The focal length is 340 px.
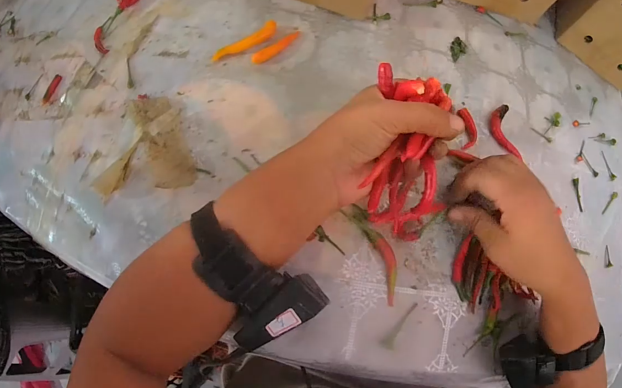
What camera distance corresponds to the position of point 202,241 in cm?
20.5

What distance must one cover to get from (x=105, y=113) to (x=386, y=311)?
322 millimetres

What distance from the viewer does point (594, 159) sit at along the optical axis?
1.040 ft

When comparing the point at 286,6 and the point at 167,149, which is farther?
the point at 286,6

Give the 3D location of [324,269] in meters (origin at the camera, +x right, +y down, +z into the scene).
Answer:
(0.009, 0.061, 0.272)

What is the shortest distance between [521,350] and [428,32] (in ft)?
1.142

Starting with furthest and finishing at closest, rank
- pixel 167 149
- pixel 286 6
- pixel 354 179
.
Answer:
1. pixel 286 6
2. pixel 167 149
3. pixel 354 179

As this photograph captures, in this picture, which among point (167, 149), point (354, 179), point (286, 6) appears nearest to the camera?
point (354, 179)

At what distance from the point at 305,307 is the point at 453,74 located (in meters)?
0.281

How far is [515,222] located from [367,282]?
0.127 m

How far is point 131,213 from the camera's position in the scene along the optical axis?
0.272 m

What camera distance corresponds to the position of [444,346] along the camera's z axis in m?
0.261

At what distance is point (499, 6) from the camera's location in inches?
13.74

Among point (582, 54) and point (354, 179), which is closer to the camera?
point (354, 179)

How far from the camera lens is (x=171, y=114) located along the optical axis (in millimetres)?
285

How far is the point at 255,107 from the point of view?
11.89 inches

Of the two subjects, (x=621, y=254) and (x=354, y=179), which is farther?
(x=621, y=254)

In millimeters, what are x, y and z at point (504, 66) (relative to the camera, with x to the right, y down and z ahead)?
(229, -154, 340)

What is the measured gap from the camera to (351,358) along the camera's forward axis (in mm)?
256

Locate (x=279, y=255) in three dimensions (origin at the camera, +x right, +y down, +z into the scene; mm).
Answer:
(-22, 41, 224)

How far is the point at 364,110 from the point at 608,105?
429mm

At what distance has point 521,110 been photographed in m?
0.326

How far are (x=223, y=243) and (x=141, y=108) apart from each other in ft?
0.569
